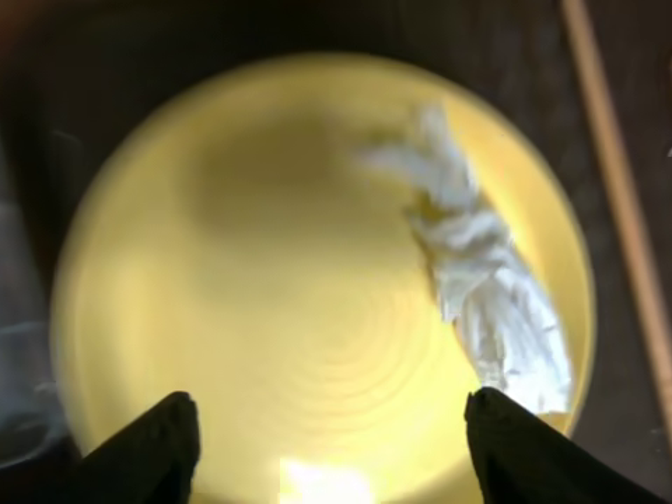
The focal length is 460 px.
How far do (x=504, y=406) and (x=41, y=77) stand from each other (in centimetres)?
17.7

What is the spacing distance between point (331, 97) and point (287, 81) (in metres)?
0.016

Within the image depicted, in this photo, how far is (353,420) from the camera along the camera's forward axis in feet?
0.577

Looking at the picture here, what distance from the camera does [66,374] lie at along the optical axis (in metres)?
0.148

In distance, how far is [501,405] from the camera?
8.3 centimetres

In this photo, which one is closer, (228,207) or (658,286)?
(228,207)

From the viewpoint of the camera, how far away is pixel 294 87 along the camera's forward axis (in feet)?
0.516

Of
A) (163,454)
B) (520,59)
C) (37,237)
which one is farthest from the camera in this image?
(520,59)

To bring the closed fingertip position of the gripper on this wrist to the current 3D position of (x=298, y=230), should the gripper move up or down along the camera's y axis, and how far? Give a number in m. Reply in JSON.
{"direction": "up", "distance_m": 0.042}

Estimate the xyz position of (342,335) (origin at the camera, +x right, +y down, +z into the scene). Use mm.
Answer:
(2, 32, 175)

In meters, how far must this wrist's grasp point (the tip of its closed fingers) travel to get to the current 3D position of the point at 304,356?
0.079

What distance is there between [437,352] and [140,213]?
12.1 centimetres

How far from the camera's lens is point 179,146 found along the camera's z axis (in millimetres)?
154

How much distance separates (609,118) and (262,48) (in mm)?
141

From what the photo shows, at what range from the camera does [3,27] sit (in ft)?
0.515

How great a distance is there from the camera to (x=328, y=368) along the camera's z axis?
174 millimetres

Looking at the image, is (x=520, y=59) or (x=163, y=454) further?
(x=520, y=59)

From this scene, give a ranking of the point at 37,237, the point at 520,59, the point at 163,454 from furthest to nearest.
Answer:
the point at 520,59 → the point at 37,237 → the point at 163,454

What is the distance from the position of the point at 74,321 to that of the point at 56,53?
0.095 m

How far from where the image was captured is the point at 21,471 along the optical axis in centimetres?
16.0

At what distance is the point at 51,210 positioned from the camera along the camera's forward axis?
160mm

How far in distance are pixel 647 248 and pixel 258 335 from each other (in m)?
0.162

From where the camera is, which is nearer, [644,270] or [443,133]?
[443,133]

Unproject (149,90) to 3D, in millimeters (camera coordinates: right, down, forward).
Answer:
(-68, -59, 164)

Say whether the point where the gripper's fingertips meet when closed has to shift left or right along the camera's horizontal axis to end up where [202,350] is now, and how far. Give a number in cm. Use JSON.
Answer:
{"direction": "left", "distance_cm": 4.7}

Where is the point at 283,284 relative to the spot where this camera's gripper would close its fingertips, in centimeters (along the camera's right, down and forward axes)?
(-1.7, -2.1, 7.7)

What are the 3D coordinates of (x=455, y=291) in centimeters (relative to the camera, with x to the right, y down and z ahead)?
(4.3, 1.4, 16.3)
